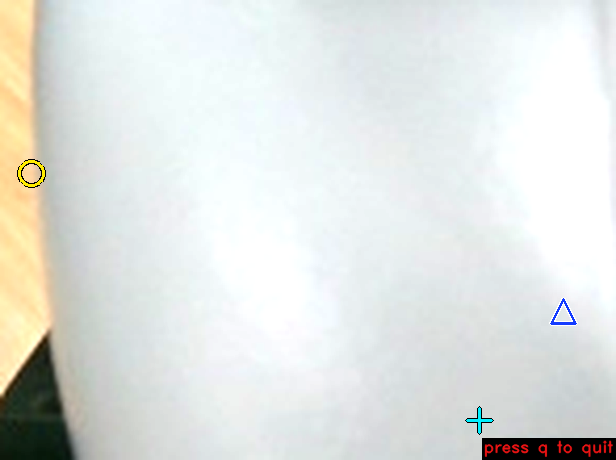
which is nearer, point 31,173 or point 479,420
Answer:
point 479,420
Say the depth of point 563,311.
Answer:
about 58 millimeters
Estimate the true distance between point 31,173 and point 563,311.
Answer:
about 449 millimeters
